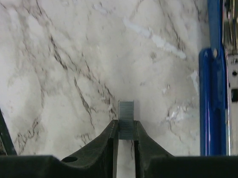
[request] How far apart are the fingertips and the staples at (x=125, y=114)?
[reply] 13 mm.
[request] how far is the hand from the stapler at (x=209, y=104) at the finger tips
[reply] About 69 mm.
